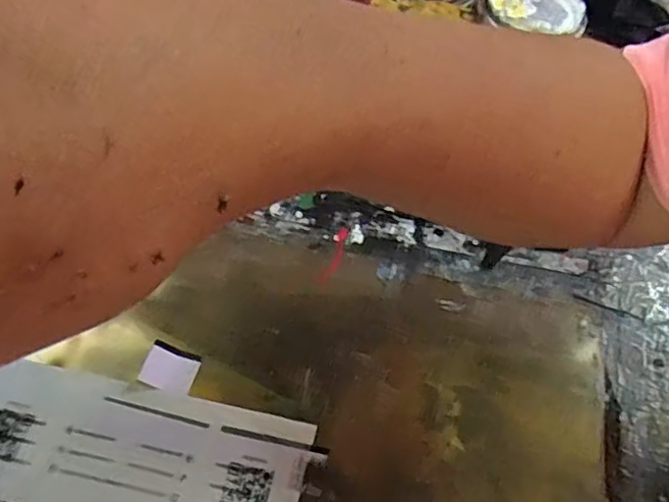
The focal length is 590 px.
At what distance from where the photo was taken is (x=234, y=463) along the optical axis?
0.427 meters

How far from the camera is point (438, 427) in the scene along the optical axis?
0.580 metres

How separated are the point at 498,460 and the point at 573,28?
424mm

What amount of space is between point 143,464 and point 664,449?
0.365 meters

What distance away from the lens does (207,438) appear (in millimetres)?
437

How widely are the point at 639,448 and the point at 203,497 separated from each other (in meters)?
0.306

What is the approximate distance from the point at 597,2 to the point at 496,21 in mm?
134

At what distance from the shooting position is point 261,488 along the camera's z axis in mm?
418

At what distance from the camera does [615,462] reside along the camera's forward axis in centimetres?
41.5

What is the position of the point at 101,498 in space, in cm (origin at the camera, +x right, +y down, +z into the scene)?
(-15.4, 16.4, 42.3)

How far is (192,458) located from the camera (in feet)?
1.414

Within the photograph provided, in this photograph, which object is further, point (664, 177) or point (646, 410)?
point (646, 410)

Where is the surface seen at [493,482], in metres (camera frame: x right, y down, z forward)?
(0.152, 0.218, 0.568)

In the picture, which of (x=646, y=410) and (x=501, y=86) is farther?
(x=646, y=410)

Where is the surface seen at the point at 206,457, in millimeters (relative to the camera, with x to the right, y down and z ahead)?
(-88, 142, 431)

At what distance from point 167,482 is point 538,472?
0.320 metres

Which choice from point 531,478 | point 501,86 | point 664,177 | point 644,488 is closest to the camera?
point 501,86

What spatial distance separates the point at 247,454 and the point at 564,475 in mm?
283

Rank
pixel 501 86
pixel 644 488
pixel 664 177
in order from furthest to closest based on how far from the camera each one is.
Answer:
pixel 644 488
pixel 664 177
pixel 501 86

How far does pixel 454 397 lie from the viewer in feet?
1.882

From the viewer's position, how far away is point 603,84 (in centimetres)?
22.8

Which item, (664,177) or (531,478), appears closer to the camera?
(664,177)

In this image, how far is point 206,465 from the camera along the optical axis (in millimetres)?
428
